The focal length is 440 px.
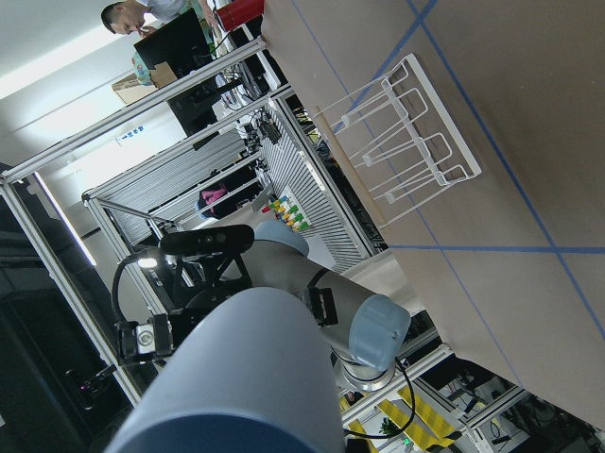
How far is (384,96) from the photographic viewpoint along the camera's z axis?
0.87 m

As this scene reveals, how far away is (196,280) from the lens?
0.44 m

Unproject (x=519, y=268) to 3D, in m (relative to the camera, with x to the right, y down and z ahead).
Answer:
(0.383, 0.077, 0.771)

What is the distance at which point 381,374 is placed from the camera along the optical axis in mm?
609

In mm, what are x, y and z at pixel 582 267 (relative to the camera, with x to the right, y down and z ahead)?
(397, 61, 616)

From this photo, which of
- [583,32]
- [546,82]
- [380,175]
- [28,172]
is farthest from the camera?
[28,172]

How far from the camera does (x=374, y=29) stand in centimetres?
77.0

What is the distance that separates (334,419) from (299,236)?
0.45 meters

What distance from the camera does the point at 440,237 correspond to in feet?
3.30

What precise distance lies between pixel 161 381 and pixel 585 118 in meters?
0.52

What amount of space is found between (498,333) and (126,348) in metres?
0.91

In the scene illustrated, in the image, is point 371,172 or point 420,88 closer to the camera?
point 420,88

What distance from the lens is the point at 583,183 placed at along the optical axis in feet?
1.73

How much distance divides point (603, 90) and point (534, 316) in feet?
1.66

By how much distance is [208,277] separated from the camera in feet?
1.39

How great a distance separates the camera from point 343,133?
1.22m

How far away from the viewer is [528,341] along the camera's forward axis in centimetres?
89.2

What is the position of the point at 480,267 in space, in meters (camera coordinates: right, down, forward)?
(0.370, 0.089, 0.908)

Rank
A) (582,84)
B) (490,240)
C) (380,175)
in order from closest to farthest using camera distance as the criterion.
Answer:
(582,84) < (490,240) < (380,175)

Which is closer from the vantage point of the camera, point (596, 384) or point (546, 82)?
point (546, 82)

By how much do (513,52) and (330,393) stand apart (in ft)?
1.66

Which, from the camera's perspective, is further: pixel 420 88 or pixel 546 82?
pixel 420 88

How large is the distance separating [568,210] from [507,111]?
156mm
